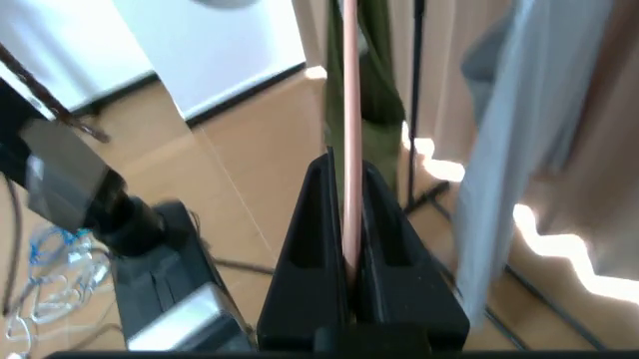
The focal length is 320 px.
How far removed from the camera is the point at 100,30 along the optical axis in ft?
7.361

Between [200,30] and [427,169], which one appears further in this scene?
[200,30]

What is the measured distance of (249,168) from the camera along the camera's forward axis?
5.471 feet

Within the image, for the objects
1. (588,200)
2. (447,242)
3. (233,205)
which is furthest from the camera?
(233,205)

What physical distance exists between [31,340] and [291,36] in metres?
2.031

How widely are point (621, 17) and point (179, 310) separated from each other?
85.1 cm

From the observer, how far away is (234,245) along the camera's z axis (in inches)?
54.86

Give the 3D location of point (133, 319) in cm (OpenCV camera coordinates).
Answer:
(-25.1, 19.2, 44.6)

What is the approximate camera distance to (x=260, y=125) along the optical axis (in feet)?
6.085

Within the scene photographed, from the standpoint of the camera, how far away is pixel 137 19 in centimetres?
164.6

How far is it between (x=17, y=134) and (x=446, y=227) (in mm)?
1116

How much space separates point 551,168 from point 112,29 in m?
2.707

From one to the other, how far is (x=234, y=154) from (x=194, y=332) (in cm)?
142.2

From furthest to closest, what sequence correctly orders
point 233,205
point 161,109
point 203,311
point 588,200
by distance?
1. point 161,109
2. point 233,205
3. point 588,200
4. point 203,311

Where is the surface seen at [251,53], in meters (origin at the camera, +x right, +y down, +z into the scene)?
(-0.408, -0.807, 2.053)

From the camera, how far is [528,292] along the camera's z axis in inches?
37.13

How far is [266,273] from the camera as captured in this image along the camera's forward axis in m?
1.268

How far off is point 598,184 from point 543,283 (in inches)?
13.41

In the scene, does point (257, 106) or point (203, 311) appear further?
point (257, 106)

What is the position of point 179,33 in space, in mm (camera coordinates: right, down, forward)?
(-752, -814, 1783)

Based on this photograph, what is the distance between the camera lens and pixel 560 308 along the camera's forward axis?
0.897 m

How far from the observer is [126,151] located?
6.810 feet

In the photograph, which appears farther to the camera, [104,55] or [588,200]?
[104,55]
